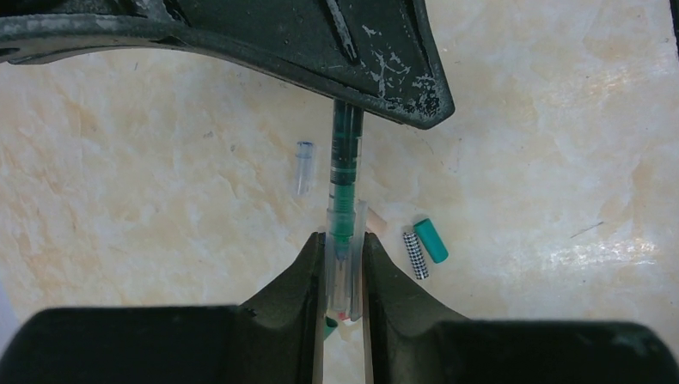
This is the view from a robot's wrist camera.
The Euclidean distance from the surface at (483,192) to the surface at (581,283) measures 3.4 in.
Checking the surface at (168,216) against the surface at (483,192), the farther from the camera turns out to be the surface at (168,216).
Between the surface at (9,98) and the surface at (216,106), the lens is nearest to the surface at (216,106).
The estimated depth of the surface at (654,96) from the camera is 7.9 in.
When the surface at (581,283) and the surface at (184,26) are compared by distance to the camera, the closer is the surface at (184,26).
